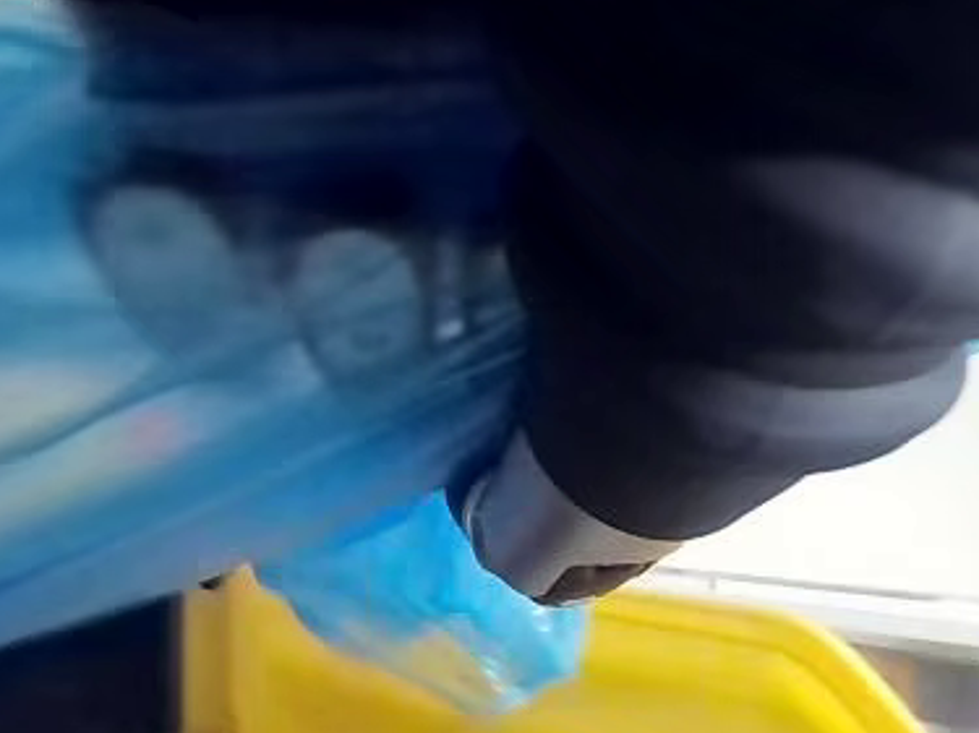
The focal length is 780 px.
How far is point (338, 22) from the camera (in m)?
0.122
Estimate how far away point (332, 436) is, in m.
0.145
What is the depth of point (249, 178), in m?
0.131
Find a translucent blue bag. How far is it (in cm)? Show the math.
Location: (95, 311)
Edges: (119, 13), (134, 600)
Size in pixels = sqrt((134 - 119)^2 + (600 - 13)^2) = 587 px
Actual size ≈ 9.8 cm
Depth = focal length * actual size / size in pixels = 780 * 9.8 / 587 = 13.0 cm
